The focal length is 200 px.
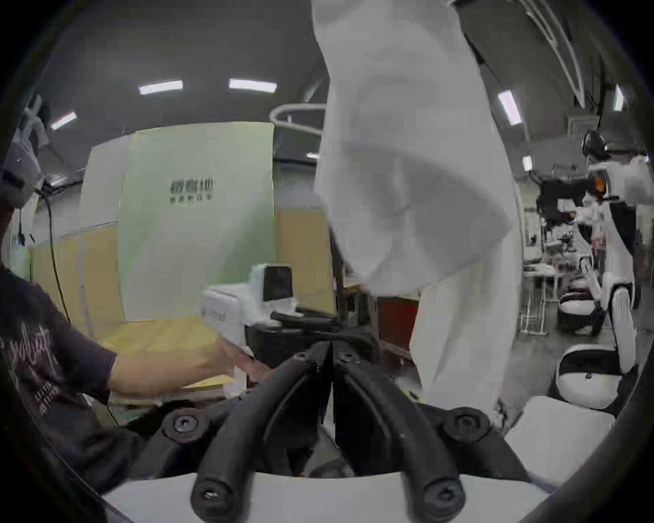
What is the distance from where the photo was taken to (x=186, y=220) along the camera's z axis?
3.273ft

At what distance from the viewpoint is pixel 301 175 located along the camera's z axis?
5.034 m

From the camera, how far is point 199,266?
103.9 centimetres

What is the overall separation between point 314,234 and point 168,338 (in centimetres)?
112.3

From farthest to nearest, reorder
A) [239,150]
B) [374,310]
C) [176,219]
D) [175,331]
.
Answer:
[374,310] > [239,150] > [176,219] > [175,331]

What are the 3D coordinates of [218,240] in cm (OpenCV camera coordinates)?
(-67.6, -13.1, 109.5)

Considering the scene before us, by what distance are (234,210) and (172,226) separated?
42.4 cm

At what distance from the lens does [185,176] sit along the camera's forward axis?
3.209ft

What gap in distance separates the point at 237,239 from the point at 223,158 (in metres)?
0.587

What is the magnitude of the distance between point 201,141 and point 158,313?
46.63 inches

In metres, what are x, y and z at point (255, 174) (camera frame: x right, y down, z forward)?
(-0.490, -0.600, 1.194)

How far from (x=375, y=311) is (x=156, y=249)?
161.0 centimetres

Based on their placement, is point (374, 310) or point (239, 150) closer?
point (239, 150)

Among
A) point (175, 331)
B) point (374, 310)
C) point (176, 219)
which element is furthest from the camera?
point (374, 310)

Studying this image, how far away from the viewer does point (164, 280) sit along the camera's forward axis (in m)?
0.929

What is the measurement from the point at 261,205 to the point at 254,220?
11.3 centimetres

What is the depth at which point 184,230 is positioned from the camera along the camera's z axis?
0.992 meters

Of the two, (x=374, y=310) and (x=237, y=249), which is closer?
(x=237, y=249)

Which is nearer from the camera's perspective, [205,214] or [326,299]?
[205,214]

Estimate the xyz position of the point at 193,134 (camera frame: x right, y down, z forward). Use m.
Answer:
(-0.943, -0.897, 0.969)

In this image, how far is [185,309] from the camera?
98.6 centimetres

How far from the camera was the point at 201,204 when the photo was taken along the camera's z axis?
1.039 metres

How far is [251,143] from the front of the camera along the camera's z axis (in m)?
1.173
